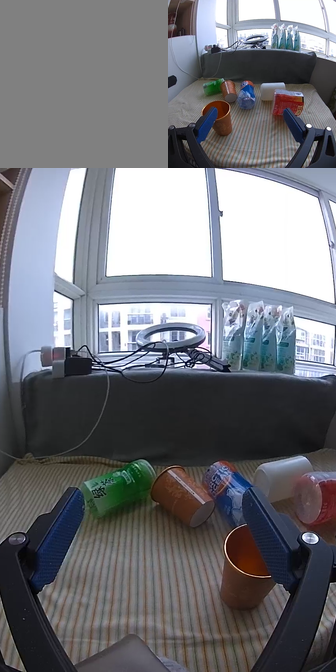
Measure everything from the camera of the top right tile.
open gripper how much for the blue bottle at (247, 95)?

Maybe 63 millimeters.

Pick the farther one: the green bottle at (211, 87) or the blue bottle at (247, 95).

That would be the green bottle.

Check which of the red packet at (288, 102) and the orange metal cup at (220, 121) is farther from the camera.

The farther one is the red packet.

